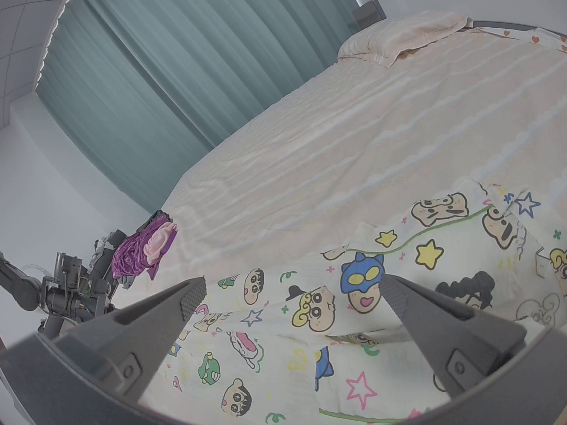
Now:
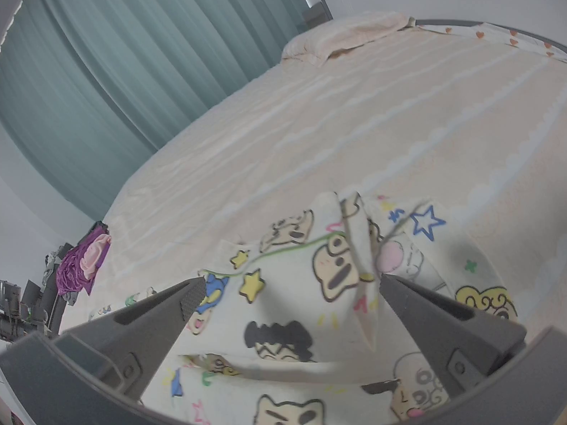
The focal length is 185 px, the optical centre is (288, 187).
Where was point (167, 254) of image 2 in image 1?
[265, 241]
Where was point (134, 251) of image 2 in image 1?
[215, 238]
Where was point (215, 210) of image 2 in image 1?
[321, 199]
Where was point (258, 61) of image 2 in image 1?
[312, 60]
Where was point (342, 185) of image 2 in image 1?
[454, 176]
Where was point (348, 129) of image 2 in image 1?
[445, 128]
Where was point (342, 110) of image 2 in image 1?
[432, 110]
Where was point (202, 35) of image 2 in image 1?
[256, 36]
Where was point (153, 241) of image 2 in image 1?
[241, 229]
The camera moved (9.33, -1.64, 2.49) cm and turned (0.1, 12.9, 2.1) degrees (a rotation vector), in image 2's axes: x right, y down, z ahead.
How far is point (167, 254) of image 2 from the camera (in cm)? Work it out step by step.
In image 1: (265, 241)
Lens distortion: too large to triangulate
Estimated depth ≈ 25.2 cm
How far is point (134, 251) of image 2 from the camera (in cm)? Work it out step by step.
In image 1: (215, 238)
Lens distortion: too large to triangulate
Estimated depth ≈ 32.4 cm
